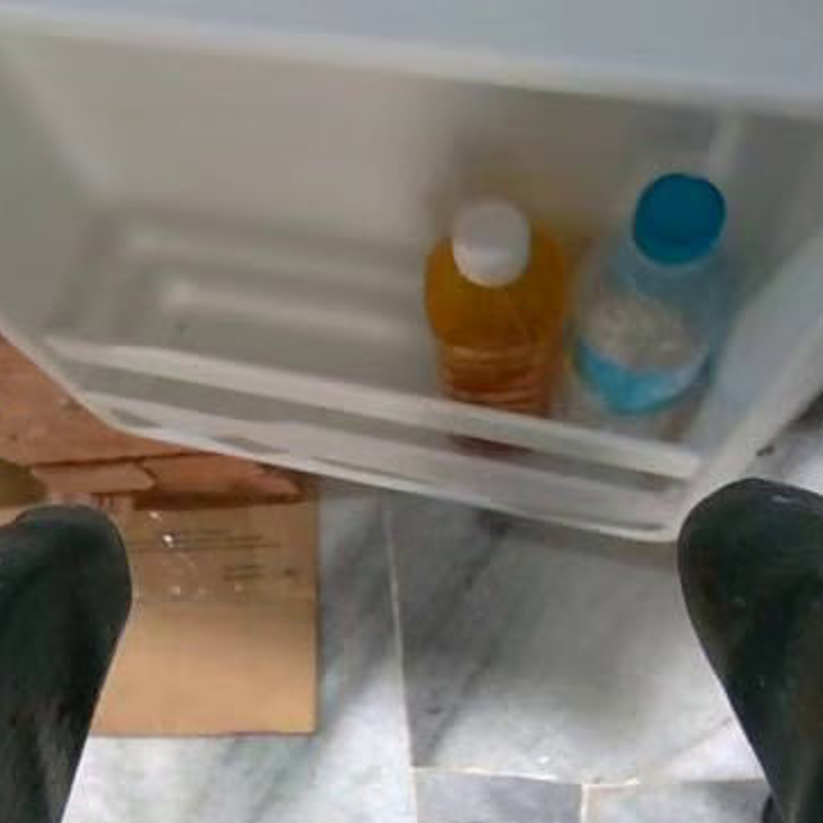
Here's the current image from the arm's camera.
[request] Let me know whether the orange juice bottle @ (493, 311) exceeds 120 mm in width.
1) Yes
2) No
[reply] 2
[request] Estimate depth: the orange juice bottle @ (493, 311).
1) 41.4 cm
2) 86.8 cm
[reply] 1
